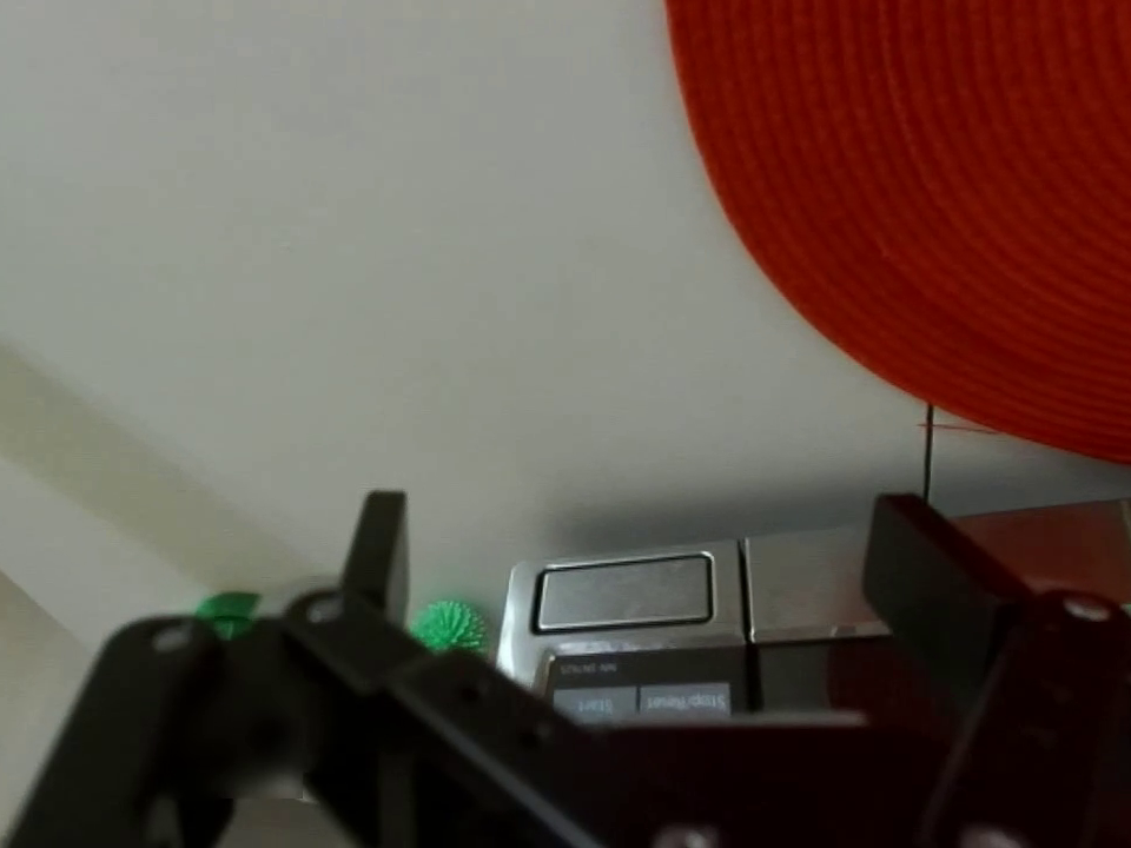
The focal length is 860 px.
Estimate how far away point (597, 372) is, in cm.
29.6
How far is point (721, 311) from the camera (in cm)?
26.9
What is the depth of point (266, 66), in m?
0.237
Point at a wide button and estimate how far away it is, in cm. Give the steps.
Position in the image: (626, 593)
Opposite edges: (536, 600), (711, 587)
Apparent size = √((711 - 536)² + (600 - 587)²) = 175 px
True size ≈ 6.3 cm
Distance = focal length · true size / apparent size = 860 · 6.3 / 175 = 31.0 cm
